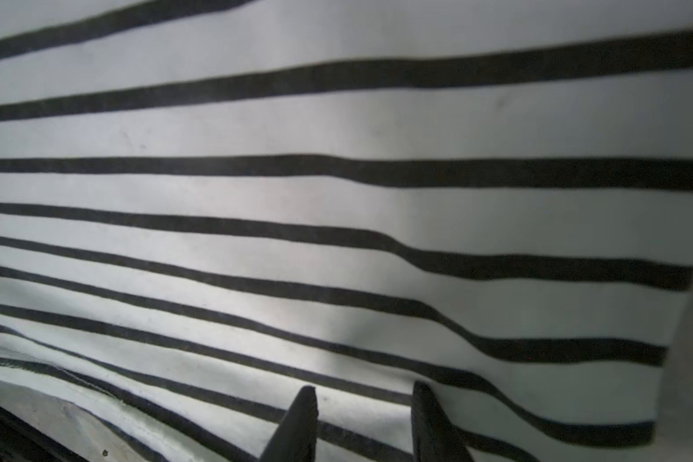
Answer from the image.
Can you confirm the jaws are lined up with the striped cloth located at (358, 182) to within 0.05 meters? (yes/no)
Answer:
no
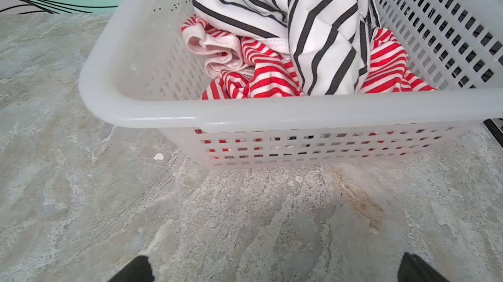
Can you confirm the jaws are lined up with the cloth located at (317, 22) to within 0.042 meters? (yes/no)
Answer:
no
